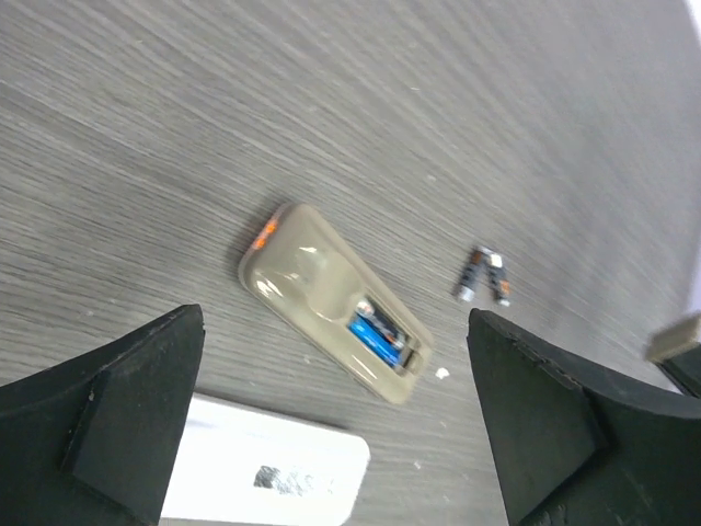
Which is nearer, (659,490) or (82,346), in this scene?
(659,490)

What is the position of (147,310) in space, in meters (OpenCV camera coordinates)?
(-0.084, 0.020, 0.192)

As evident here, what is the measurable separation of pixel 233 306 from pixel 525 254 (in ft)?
0.834

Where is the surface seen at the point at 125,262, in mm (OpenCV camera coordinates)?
(-89, 0, 185)

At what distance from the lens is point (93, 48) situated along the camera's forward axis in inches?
6.77

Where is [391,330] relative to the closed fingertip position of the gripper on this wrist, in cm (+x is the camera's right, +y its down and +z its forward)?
(2.8, 1.8, 11.0)

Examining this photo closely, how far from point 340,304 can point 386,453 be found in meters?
0.119

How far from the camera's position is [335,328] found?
23.2 centimetres

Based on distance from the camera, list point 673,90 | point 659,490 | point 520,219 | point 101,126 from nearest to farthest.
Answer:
point 659,490 < point 101,126 < point 520,219 < point 673,90

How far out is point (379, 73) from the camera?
10.39 inches

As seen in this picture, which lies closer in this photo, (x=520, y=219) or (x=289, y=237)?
(x=289, y=237)

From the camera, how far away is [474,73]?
32.0 centimetres

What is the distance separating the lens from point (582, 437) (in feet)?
0.261

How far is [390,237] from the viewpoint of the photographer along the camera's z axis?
280 millimetres

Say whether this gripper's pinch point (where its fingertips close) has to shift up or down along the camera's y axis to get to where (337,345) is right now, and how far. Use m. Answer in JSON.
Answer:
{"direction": "down", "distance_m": 0.023}

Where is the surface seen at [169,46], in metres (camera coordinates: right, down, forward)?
(-0.074, -0.088, 0.190)

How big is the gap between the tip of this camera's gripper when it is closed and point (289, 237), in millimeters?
74

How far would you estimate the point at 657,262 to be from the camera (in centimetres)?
58.3

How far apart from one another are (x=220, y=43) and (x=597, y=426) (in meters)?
0.201

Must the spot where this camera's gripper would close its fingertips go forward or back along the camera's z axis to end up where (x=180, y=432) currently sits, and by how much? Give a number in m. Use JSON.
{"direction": "back", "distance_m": 0.020}

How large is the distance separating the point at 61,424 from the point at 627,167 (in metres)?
0.556

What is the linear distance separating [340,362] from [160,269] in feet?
0.331

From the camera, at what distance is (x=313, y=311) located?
0.223m

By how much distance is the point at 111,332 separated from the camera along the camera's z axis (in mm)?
184

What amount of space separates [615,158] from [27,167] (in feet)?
1.626

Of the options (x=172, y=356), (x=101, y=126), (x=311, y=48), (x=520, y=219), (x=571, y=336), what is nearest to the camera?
(x=172, y=356)

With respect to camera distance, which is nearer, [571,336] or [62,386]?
[62,386]
